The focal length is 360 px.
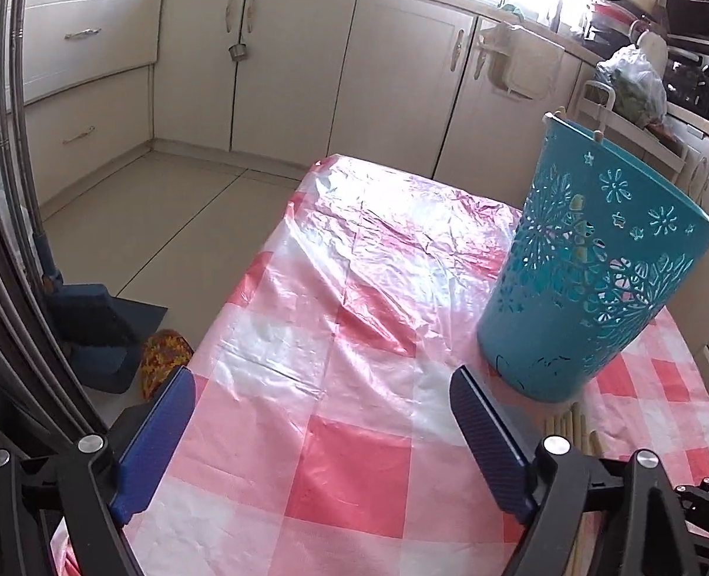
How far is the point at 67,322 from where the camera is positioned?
434 millimetres

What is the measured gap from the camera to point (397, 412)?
188mm

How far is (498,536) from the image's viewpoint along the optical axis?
0.456 feet

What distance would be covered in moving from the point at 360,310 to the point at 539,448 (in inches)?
6.89

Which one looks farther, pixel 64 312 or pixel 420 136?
pixel 420 136

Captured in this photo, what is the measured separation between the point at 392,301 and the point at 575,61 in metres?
1.120

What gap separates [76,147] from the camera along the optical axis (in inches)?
32.25

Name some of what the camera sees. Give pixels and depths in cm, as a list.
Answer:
- worktop [323,302]: 23.7 cm

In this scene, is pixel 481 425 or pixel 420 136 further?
pixel 420 136

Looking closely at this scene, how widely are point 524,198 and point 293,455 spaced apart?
3.998ft

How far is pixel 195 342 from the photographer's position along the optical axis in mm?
687

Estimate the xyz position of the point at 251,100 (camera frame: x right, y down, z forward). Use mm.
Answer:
(-343, -640, 1081)

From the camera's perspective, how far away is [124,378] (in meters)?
0.529

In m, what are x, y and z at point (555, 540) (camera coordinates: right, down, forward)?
(0.037, 0.045, 0.045)

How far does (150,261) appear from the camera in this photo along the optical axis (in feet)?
2.688

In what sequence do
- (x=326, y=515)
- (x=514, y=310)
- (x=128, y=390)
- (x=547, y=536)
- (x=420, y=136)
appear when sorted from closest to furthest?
(x=547, y=536) → (x=326, y=515) → (x=514, y=310) → (x=128, y=390) → (x=420, y=136)

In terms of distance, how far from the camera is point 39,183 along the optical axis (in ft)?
2.335

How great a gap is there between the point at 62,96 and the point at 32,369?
890 millimetres
